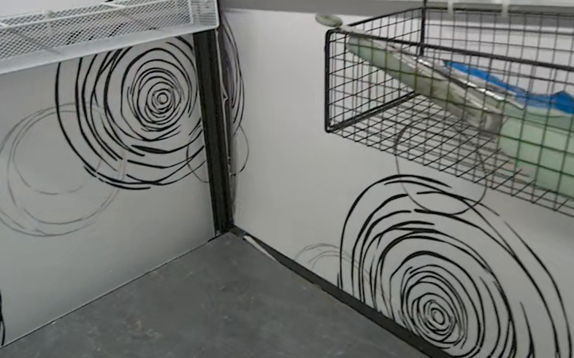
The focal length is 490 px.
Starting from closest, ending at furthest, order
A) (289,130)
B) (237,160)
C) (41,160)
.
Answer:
1. (41,160)
2. (289,130)
3. (237,160)

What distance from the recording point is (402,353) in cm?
63.5

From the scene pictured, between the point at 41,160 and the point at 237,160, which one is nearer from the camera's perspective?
the point at 41,160

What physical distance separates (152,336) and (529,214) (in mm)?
487

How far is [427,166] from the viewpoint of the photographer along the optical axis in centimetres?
62.4

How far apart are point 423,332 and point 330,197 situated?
0.708 ft

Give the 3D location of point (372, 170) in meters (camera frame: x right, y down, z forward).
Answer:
(0.114, -0.013, 0.688)

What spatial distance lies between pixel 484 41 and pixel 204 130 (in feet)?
1.760

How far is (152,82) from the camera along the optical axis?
78.9 cm

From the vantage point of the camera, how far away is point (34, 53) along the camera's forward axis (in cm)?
59.4

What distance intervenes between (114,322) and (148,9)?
424mm

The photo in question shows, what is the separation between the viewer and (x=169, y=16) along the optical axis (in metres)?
0.703

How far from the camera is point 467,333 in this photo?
642 mm

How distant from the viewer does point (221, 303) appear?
0.728 m

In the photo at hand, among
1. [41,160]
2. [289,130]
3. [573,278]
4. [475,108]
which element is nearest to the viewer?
[475,108]

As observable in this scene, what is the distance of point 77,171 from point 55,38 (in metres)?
0.206

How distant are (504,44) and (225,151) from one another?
552 mm

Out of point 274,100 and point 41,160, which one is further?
point 274,100

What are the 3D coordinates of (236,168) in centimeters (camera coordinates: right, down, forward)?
(-10.1, -2.0, 92.3)

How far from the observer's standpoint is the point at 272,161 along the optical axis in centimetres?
84.3

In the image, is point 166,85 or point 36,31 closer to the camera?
point 36,31

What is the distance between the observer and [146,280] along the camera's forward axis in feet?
2.557

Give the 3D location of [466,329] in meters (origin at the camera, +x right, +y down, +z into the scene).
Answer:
(0.220, 0.174, 0.643)
